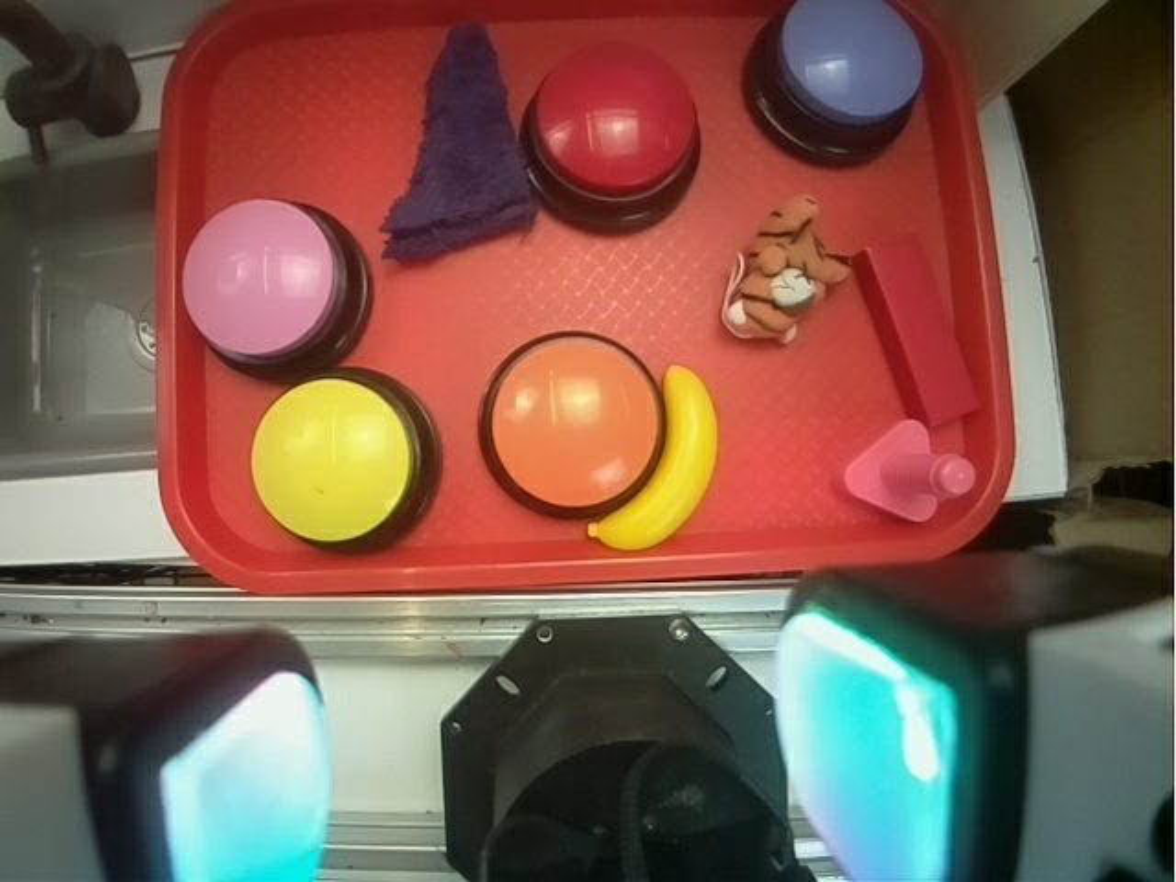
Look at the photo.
What's the grasp width for the orange button at (572, 419)?
8.1 cm

What's the straight distance from the tray at (204, 533) over to the orange button at (572, 419)?
18.6 cm

